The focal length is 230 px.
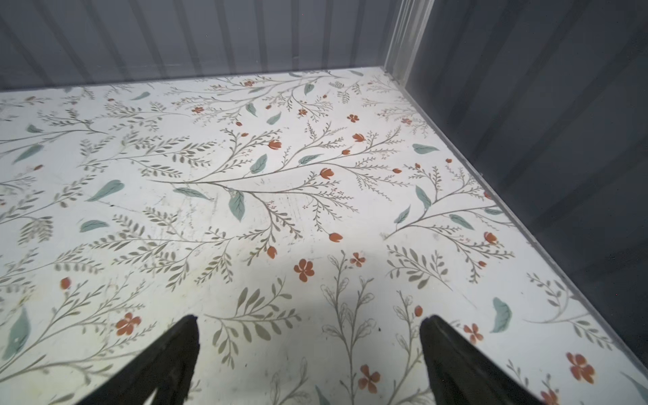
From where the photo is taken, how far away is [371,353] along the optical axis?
0.15m

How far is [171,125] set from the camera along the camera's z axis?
11.17 inches

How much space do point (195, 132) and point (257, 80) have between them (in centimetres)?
14.1

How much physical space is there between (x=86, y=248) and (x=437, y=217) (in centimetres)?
31.3

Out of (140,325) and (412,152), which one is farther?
(412,152)

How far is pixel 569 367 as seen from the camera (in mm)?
157

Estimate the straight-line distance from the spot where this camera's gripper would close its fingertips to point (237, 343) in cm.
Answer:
8.9

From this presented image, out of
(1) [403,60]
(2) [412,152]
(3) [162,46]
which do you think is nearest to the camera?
(2) [412,152]

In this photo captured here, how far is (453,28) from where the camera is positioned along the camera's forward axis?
32.8 centimetres

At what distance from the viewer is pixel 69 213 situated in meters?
0.20

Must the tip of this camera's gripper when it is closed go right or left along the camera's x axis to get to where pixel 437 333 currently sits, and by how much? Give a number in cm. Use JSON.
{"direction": "right", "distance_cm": 4.6}

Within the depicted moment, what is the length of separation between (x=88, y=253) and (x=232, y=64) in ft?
1.09

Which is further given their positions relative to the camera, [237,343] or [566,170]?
[566,170]

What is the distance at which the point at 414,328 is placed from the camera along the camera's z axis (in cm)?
16.5

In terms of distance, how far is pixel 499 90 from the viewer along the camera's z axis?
27.9cm

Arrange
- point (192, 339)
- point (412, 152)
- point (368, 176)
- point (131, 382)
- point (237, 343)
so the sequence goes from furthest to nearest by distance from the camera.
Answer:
point (412, 152) → point (368, 176) → point (237, 343) → point (192, 339) → point (131, 382)

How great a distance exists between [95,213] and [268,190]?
15.6 cm

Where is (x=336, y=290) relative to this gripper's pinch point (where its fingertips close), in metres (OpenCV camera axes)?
(0.017, 0.017, 0.083)

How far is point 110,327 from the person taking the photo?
6.10 inches

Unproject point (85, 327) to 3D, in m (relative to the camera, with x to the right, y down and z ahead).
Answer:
(-0.155, 0.082, 0.154)

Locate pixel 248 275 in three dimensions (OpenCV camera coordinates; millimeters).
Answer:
(-52, 57, 181)

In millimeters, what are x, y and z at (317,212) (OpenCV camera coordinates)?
(4, 12, 221)

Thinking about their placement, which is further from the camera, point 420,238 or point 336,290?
point 420,238

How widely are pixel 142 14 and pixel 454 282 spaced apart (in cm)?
49.3

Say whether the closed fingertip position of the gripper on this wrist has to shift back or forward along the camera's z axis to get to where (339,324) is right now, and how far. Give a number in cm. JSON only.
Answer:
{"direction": "forward", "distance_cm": 6.9}

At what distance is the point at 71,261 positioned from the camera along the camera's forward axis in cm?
17.9

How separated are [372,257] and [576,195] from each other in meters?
0.21
